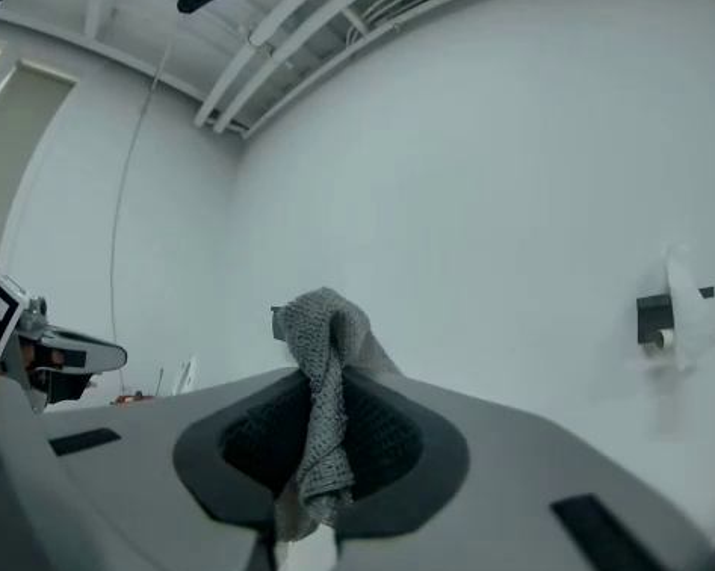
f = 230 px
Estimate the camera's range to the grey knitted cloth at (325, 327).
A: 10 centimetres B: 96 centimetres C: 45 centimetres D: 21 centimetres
A: 10 centimetres
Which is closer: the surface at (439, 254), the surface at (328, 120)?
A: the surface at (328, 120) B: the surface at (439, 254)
B: the surface at (439, 254)
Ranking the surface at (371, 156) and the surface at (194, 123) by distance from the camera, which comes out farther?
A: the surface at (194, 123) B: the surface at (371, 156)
A: the surface at (194, 123)
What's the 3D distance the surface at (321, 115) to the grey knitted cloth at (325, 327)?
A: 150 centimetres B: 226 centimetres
A: 150 centimetres
